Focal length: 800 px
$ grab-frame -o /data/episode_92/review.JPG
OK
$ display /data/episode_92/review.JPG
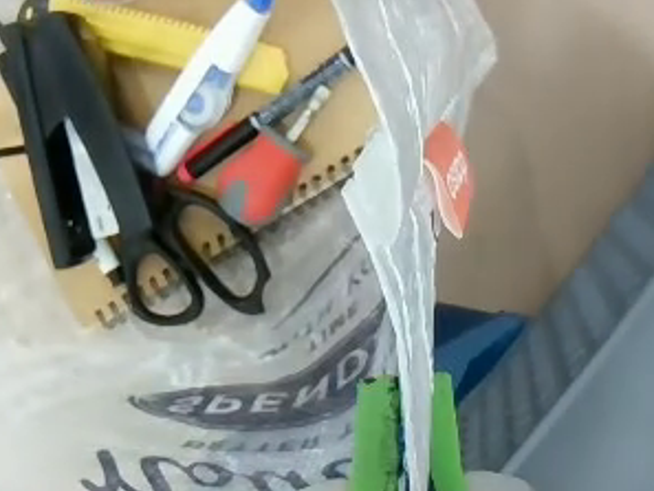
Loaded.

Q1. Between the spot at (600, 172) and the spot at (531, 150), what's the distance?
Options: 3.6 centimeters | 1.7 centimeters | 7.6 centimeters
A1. 3.6 centimeters

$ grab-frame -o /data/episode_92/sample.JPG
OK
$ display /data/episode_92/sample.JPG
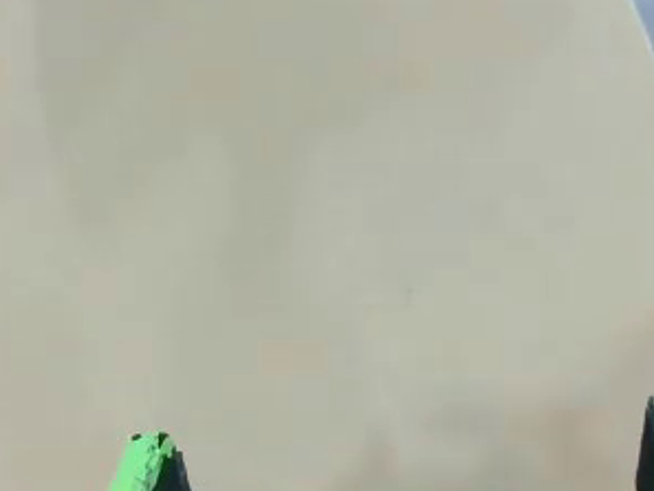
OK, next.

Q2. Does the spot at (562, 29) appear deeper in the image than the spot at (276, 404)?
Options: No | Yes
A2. Yes

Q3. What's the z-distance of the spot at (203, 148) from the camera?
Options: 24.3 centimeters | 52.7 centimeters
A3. 52.7 centimeters

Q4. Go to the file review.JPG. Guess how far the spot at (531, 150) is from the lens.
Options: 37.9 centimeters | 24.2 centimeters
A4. 37.9 centimeters

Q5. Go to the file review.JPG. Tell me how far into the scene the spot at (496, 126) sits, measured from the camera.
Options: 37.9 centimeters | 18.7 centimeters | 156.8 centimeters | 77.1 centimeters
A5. 37.9 centimeters

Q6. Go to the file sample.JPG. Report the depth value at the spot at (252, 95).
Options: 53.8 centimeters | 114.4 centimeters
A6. 53.8 centimeters

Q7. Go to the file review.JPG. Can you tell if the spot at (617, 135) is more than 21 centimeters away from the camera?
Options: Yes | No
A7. Yes

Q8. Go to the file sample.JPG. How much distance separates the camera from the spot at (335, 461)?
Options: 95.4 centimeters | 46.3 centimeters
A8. 46.3 centimeters

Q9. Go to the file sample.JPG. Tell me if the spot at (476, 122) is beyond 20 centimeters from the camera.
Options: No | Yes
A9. Yes

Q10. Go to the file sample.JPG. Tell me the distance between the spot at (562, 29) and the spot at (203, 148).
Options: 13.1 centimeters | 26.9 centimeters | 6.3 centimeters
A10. 26.9 centimeters

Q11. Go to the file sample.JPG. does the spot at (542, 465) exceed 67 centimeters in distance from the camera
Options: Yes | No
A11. No

